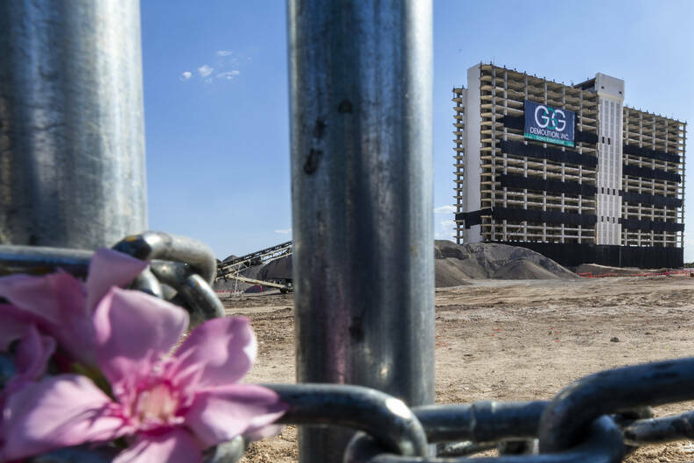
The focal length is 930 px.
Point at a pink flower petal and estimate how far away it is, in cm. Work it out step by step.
Position in the image: (59, 417)
Edge pixels: (4, 425), (117, 407)
Size in pixels = √((117 - 4)² + (425 - 407)²) = 114 px
Real size ≈ 2.1 cm
Depth = focal length × real size / size in pixels = 930 × 2.1 / 114 = 17.1 cm
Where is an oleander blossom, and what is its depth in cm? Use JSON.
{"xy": [106, 390], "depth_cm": 17.0}
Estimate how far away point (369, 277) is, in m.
0.180
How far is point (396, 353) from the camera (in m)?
0.181
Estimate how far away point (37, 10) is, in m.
0.177
